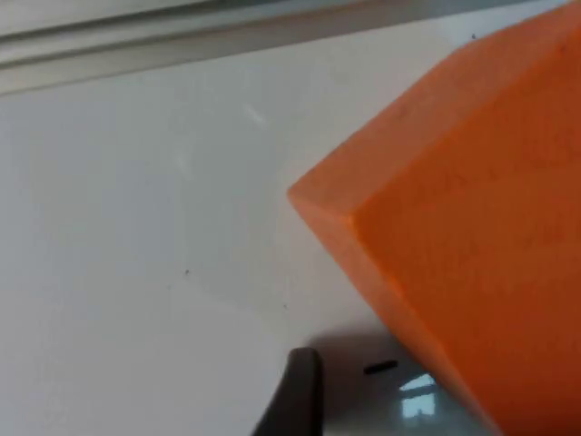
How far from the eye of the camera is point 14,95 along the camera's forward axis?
0.377 feet

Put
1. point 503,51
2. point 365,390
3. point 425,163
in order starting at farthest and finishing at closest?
point 365,390 > point 503,51 > point 425,163

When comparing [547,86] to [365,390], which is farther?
[365,390]

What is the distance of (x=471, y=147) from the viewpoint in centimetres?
7.3

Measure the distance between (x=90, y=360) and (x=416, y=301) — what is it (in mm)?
81

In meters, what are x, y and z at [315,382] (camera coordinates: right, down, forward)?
(0.004, 0.027, 0.099)

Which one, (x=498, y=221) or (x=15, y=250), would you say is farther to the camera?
(x=15, y=250)

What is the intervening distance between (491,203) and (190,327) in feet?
0.253

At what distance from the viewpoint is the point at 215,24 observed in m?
0.119

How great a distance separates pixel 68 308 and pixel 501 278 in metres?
0.090

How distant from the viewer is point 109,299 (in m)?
0.123

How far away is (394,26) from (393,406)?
8.9 cm

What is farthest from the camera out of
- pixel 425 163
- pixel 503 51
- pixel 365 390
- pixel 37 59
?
pixel 365 390

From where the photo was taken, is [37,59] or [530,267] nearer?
[530,267]

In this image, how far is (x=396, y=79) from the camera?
0.126m

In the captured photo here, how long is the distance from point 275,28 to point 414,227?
0.067m

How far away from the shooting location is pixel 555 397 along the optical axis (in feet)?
0.269

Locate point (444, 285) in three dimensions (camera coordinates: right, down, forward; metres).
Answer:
(0.021, 0.008, 0.076)

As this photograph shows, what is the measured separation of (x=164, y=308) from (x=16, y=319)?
31 millimetres

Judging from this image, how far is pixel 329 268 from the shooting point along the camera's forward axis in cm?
13.0

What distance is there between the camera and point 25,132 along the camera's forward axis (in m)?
0.116

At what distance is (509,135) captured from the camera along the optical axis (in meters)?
0.074

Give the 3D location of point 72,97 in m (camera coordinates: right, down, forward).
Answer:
(-0.046, -0.027, 0.117)
